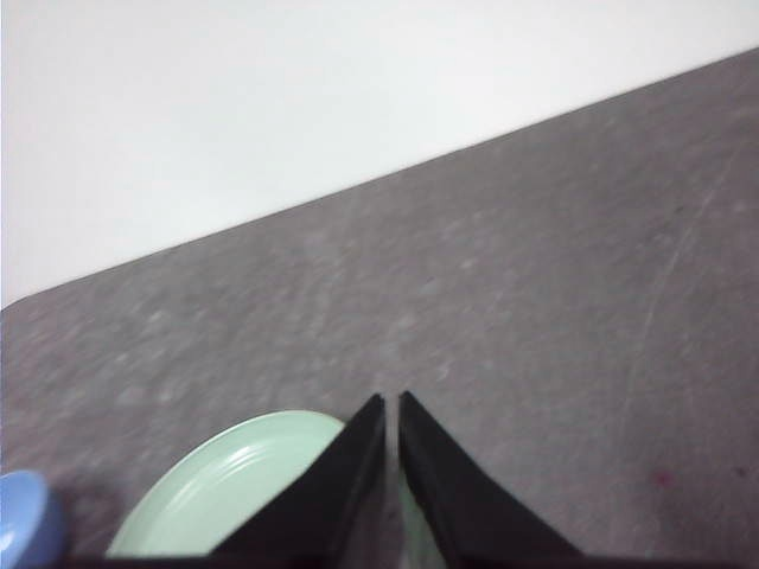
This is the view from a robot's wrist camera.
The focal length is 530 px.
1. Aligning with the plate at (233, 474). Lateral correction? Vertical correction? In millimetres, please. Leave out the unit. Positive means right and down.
(-118, 209)
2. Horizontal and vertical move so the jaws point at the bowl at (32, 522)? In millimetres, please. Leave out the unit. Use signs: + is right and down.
(-254, 224)
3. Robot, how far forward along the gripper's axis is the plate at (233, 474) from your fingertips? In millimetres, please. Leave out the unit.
220
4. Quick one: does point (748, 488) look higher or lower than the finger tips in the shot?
lower
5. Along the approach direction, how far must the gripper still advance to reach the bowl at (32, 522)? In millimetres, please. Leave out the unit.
188
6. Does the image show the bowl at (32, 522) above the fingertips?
no
